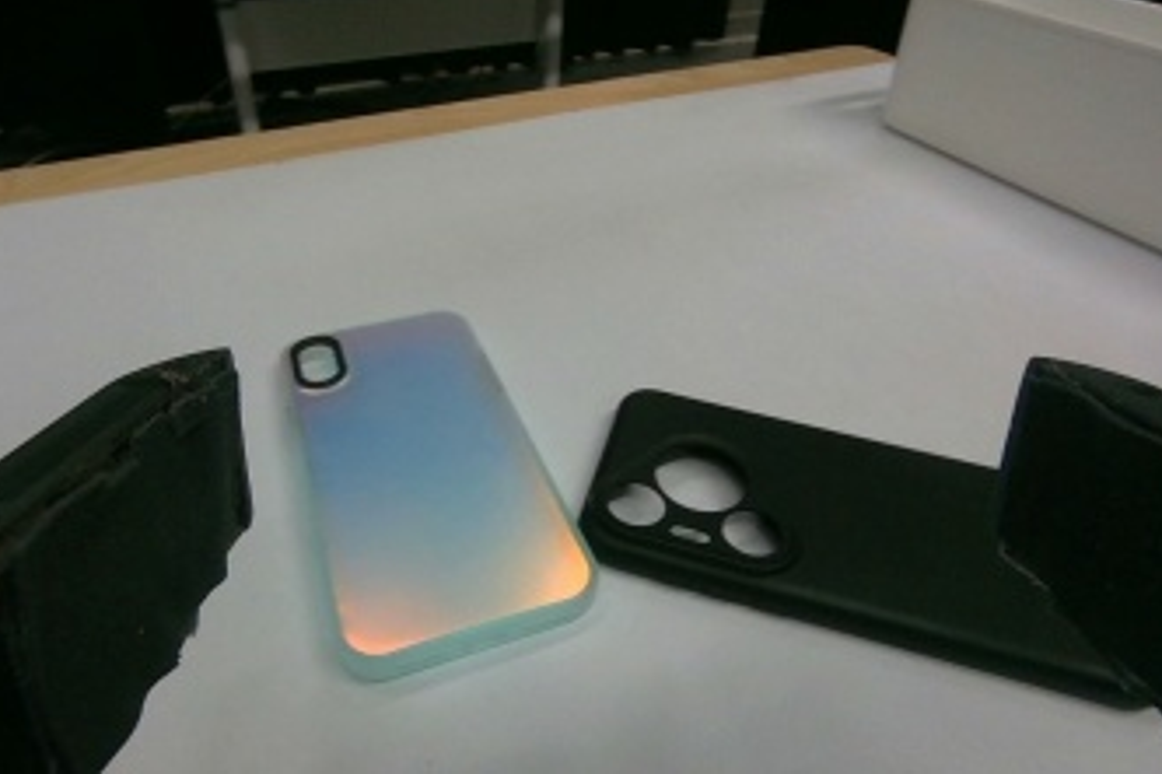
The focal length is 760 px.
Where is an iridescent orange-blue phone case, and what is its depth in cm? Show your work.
Position in the image: (428, 485)
Opposite edges: (309, 521), (532, 451)
Apparent size = sqrt((532 - 309)^2 + (521 - 451)^2) = 234 px
Real size: about 7.4 cm
Distance from the camera = focal length * real size / apparent size = 760 * 7.4 / 234 = 24.0 cm
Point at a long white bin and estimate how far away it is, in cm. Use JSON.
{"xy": [1093, 99], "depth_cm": 39.8}
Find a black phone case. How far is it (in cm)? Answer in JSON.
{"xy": [841, 537], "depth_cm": 22.5}
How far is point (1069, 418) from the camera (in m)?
0.079
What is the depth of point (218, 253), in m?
0.350
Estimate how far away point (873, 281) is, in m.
0.362
